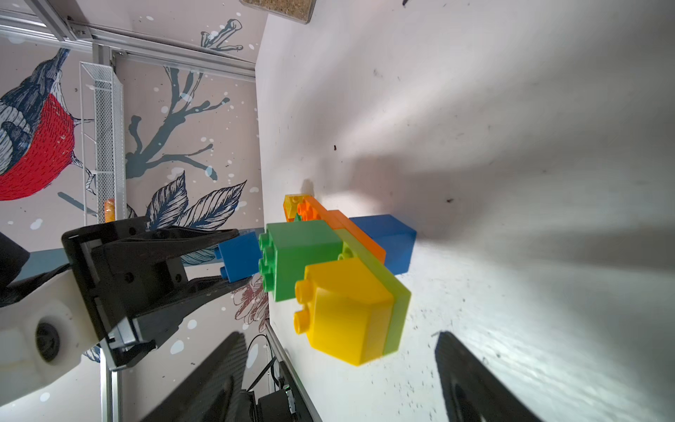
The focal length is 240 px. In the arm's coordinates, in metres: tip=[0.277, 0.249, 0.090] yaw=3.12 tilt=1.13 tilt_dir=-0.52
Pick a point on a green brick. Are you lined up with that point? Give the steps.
Green brick: at (296, 243)
Where the gripper would land, going straight down: (340, 343)
Error right in the picture ≈ -0.038 m
Error up in the picture ≈ 0.033 m
Picture right, in the arm's axes = (cos(yaw), sin(yaw)) = (cos(3.12), sin(3.12)) = (-1.000, 0.022)
Picture up, in the arm's axes = (-sin(yaw), cos(yaw)) = (-0.022, -1.000)
Move = error right * picture right + error up * picture up = -0.038 * (-1.000, 0.022) + 0.033 * (-0.022, -1.000) = (0.037, -0.034) m
Target = tip + move = (0.277, 0.249) + (0.037, -0.034) = (0.314, 0.215) m
Length of the move = sqrt(0.037^2 + (-0.034)^2) = 0.050 m
Lined up (within 0.02 m)? 0.050 >= 0.02, so no
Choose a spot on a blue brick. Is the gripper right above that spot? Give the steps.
Blue brick: at (237, 251)
Where the gripper would land, going straight down: (340, 343)
Error right in the picture ≈ -0.110 m
Error up in the picture ≈ 0.020 m
Picture right, in the arm's axes = (cos(yaw), sin(yaw)) = (cos(3.12), sin(3.12)) = (-1.000, 0.022)
Picture up, in the arm's axes = (-sin(yaw), cos(yaw)) = (-0.022, -1.000)
Move = error right * picture right + error up * picture up = -0.110 * (-1.000, 0.022) + 0.020 * (-0.022, -1.000) = (0.110, -0.022) m
Target = tip + move = (0.277, 0.249) + (0.110, -0.022) = (0.387, 0.227) m
Length of the move = sqrt(0.110^2 + (-0.022)^2) = 0.112 m
Lined up (within 0.02 m)? 0.112 >= 0.02, so no
